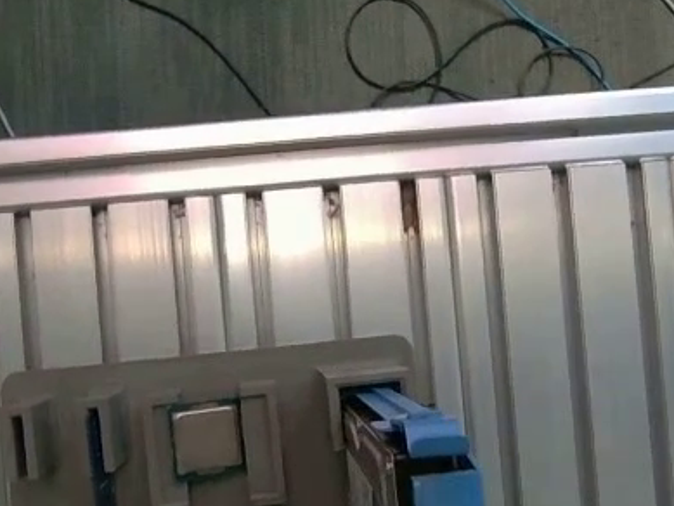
Operator: Before I do anything, I need to know how wide the small square processor chip is.
Robot: My estimate is 3cm.
Operator: i need the depth for the memory stick
Robot: The memory stick sits about 33cm away.
Operator: Depth of the small square processor chip from the viewer?
Robot: Roughly 33cm.
